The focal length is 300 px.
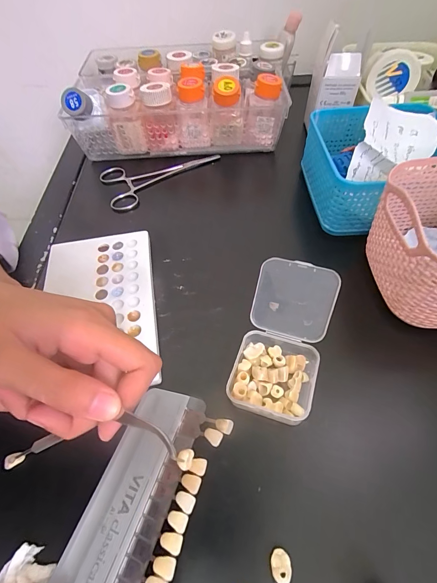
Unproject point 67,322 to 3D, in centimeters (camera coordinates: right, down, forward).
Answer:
(-7.6, 1.5, 15.6)

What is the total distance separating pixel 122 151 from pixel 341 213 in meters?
0.277

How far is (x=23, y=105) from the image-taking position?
1.827 ft

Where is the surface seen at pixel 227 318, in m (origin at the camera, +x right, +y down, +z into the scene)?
(0.008, 0.023, 0.259)

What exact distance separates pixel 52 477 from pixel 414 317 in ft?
1.328

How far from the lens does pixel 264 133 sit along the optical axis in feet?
1.209

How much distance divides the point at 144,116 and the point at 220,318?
0.262 metres

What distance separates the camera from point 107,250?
291mm

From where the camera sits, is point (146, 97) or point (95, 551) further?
point (146, 97)

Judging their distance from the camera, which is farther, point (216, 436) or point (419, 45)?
point (419, 45)

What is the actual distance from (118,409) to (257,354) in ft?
0.358

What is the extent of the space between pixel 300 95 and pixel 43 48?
17.24 inches

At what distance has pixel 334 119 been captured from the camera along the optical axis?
0.325 metres

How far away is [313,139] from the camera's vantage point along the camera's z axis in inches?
12.23

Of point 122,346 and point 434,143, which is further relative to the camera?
point 434,143

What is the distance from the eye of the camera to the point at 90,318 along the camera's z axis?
0.523 feet

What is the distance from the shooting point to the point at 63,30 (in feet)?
1.565

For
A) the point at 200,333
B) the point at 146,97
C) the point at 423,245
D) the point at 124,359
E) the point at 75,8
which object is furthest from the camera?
the point at 75,8

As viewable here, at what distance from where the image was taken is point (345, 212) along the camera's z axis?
0.276 metres

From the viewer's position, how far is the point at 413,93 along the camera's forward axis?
1.083 feet

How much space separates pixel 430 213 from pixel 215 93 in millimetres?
255

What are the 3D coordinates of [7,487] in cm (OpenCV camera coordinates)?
(-22.7, 21.0, 33.6)

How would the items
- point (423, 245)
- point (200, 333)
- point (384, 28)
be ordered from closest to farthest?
point (423, 245) < point (200, 333) < point (384, 28)
